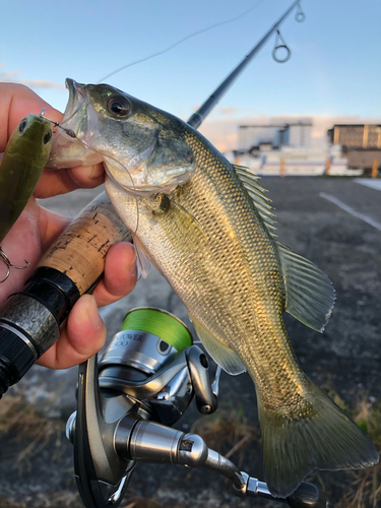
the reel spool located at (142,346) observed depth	22.8 cm
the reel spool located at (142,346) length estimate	4.9 cm
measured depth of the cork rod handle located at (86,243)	20.3 cm
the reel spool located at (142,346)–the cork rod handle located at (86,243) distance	5.9 cm
